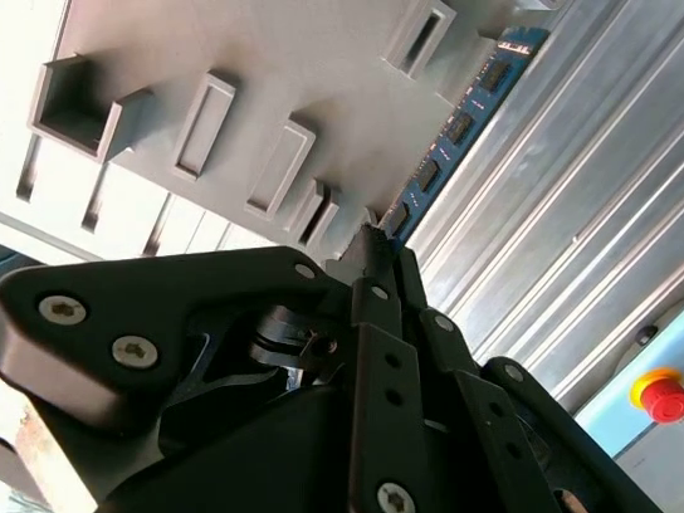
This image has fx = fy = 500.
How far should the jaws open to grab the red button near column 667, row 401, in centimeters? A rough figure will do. 3 cm
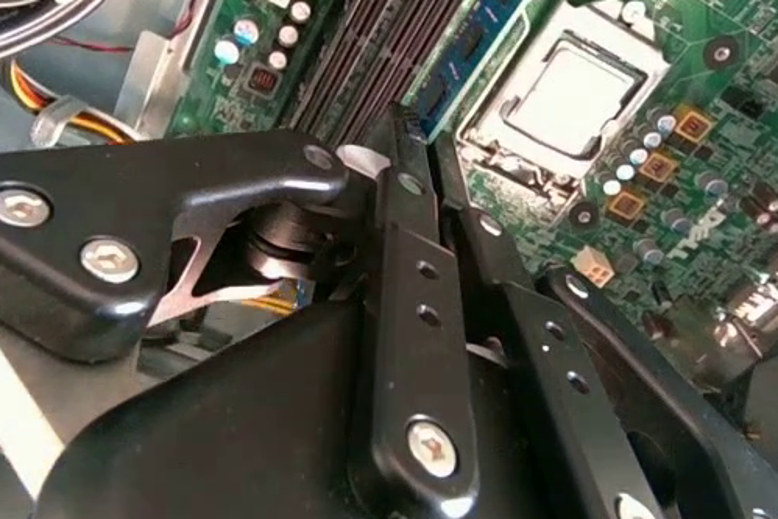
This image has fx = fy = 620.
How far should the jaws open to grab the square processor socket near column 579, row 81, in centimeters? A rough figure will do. 6 cm
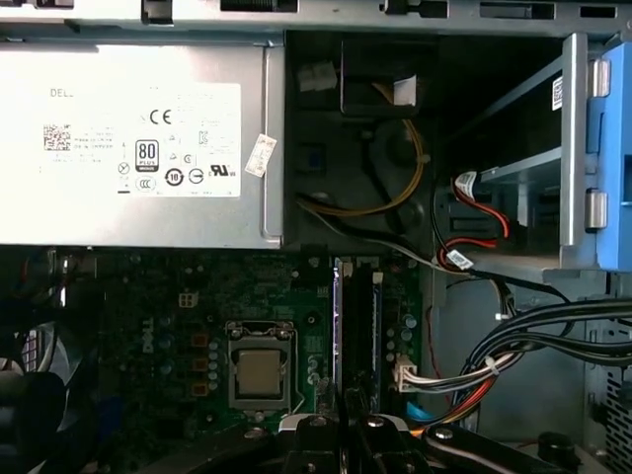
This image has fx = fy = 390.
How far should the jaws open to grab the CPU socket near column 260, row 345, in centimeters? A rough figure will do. 5 cm
